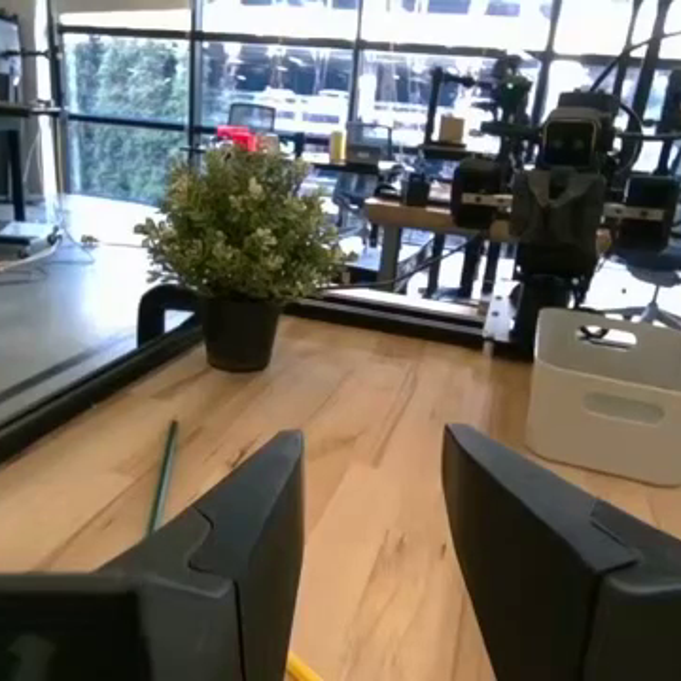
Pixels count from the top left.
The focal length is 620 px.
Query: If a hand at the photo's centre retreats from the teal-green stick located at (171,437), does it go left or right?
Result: right
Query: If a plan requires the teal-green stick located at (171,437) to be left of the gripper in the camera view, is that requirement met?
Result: yes
